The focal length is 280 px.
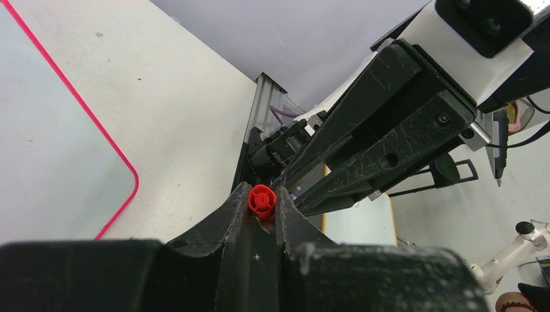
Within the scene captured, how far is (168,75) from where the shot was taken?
21.30 inches

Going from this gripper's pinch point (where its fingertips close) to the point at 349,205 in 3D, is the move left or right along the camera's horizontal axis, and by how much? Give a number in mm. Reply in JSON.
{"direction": "right", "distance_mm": 62}

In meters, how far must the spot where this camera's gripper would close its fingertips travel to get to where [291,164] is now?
0.04

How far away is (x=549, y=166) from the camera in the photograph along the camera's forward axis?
189.4 cm

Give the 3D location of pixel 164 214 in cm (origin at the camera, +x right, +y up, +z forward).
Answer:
(-16.1, -8.1, 41.3)

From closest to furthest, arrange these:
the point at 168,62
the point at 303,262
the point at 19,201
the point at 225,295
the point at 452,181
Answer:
the point at 303,262
the point at 225,295
the point at 19,201
the point at 168,62
the point at 452,181

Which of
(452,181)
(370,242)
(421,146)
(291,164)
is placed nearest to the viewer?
(421,146)

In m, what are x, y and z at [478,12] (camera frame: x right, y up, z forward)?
(0.096, 0.069, 0.130)

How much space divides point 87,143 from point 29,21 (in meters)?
0.25

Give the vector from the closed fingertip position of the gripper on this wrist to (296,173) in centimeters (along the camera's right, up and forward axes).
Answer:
(1.9, 0.8, 1.8)

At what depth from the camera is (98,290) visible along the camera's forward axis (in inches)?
1.23

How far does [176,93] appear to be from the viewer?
0.53 metres

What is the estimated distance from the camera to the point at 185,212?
0.44 m

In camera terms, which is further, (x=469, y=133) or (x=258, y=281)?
(x=258, y=281)

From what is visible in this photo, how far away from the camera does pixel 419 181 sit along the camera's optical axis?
7.807 ft

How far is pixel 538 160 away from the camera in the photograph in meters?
1.95

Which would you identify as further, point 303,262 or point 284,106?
point 284,106

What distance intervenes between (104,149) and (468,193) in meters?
2.53

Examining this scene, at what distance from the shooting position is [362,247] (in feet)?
0.11

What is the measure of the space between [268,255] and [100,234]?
279 millimetres

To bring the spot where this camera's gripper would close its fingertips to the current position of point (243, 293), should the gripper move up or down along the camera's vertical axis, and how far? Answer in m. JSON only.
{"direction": "down", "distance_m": 0.034}

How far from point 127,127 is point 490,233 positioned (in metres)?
2.41

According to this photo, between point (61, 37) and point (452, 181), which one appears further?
point (452, 181)

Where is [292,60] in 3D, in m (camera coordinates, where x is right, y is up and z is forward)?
(0.049, 0.258, 0.729)

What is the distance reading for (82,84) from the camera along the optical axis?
0.42 metres

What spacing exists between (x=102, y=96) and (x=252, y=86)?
36.9cm

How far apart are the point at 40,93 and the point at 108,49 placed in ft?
0.81
